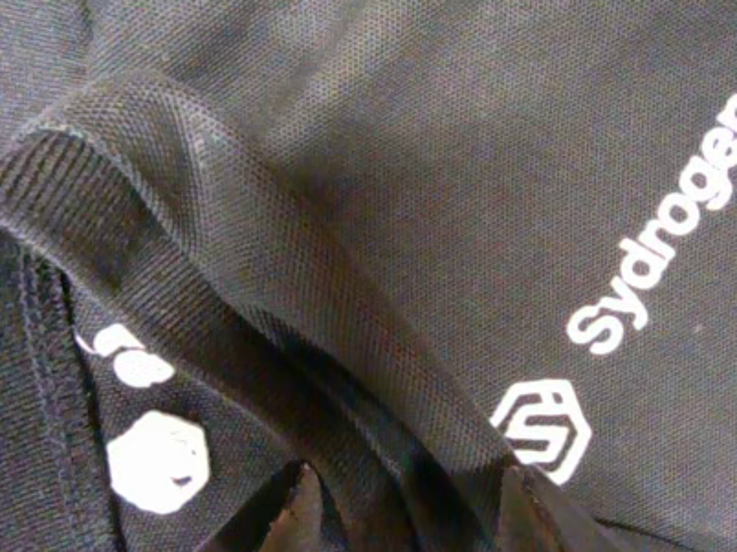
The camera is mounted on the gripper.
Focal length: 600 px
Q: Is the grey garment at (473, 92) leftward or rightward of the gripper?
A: I'm going with right.
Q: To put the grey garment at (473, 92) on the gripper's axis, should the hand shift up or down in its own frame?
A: Move the gripper up.
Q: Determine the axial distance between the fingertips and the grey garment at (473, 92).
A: Something like 6.0 centimetres.
